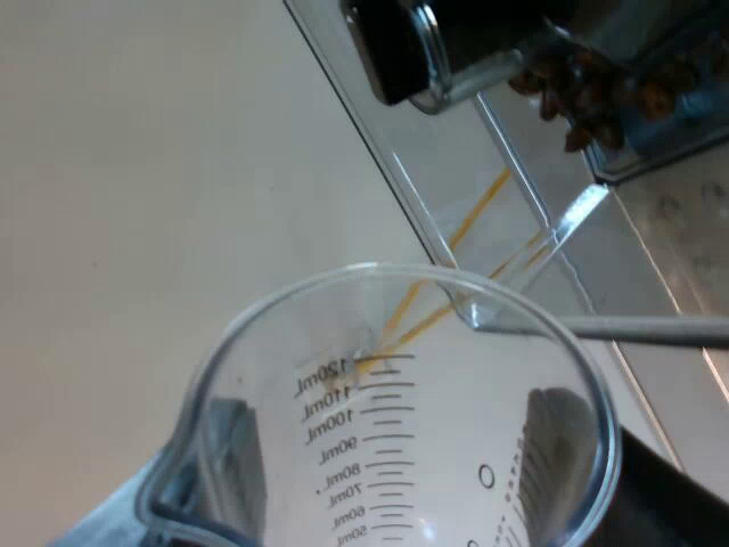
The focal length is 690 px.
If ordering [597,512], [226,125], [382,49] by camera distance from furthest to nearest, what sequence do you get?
[226,125]
[382,49]
[597,512]

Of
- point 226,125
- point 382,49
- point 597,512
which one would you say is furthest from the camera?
point 226,125

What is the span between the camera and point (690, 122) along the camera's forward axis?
0.143 m

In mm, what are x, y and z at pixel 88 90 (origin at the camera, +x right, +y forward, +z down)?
(-298, 727, -209)

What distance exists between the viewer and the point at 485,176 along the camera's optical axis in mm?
878

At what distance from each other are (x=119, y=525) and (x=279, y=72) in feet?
2.596

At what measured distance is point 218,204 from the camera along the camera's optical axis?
2.511ft

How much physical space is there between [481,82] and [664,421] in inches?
34.83

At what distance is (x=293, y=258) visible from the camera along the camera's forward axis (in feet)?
2.600

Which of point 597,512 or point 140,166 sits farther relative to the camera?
point 140,166

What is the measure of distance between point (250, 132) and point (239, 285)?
176 mm

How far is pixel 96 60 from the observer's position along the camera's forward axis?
2.406ft

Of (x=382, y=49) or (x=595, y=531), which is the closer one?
(x=595, y=531)

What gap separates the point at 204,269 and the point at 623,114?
0.644 meters

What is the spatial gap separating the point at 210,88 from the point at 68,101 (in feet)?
0.483

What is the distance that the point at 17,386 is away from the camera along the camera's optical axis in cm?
68.0

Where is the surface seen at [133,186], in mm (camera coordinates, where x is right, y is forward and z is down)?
(-253, 733, -110)

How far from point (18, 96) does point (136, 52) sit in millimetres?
127

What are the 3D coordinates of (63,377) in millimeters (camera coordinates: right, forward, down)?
(-309, 693, 87)

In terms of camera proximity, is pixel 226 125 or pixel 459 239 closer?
pixel 226 125

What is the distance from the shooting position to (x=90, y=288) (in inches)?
27.91

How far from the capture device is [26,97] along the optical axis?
2.323ft

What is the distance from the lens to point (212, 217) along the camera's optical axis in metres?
0.761
